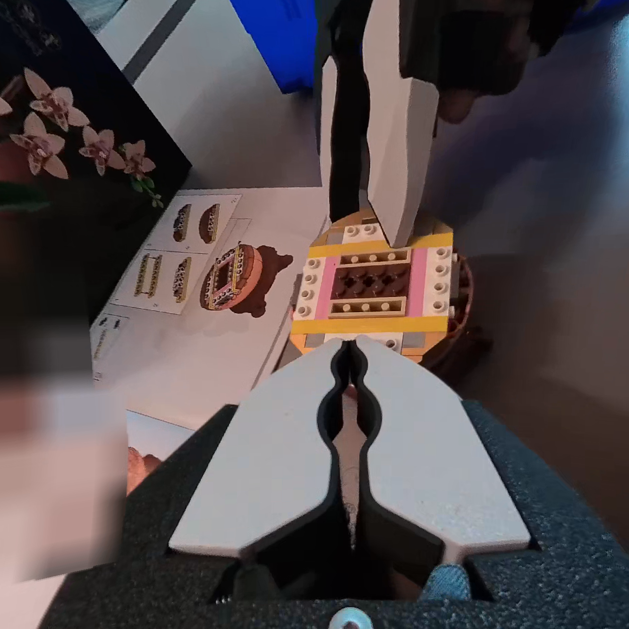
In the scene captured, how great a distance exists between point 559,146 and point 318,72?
152 millimetres

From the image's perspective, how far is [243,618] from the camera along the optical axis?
4.7 cm

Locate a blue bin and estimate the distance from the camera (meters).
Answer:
(270, 4), 0.318 meters

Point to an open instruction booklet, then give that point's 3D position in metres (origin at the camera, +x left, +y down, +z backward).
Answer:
(212, 308), at (0.069, 0.000, -0.282)

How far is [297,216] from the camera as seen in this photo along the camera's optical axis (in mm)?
300

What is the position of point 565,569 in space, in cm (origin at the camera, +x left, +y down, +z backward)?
(-4.0, 4.0, -5.1)

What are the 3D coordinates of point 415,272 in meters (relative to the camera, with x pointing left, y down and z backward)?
(-0.042, -0.015, -0.152)

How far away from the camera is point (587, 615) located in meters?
0.044

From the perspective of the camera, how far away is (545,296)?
7.50 inches

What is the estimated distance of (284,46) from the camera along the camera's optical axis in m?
0.342

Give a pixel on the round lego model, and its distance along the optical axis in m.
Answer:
[371, 288], 0.156 m

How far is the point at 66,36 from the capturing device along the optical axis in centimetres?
29.5

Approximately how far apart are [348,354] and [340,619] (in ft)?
0.262

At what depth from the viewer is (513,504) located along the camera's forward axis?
62mm

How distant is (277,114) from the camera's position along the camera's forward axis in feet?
1.261
